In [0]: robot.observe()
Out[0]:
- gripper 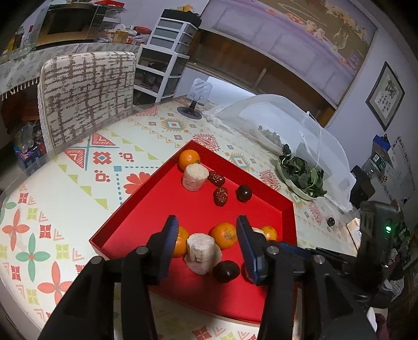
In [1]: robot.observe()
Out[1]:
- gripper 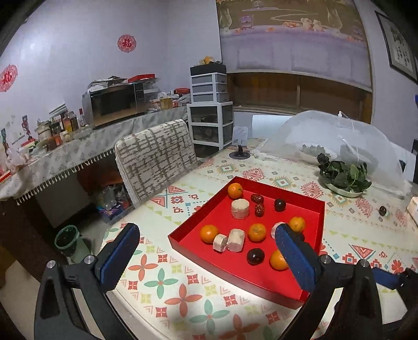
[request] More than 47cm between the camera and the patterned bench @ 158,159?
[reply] Yes.
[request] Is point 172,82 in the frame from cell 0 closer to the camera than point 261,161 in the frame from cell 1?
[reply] No.
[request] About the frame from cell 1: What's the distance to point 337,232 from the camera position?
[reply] 24.1cm.
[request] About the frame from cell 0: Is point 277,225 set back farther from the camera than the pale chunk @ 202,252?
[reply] Yes.
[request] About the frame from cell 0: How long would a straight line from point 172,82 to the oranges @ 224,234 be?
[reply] 142.9cm.
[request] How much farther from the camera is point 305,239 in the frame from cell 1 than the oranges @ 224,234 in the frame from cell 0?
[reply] 6.7cm.
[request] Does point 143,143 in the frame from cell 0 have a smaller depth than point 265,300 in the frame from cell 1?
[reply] No.
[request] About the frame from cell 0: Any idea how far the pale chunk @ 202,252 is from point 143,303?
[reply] 9.5cm.
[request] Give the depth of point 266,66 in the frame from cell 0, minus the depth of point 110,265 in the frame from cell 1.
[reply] 109.8cm.
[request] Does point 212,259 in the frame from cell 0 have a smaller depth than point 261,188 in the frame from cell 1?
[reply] Yes.
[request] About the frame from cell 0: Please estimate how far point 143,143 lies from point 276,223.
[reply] 28.6cm.
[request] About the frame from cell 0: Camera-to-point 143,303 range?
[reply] 4.3cm.
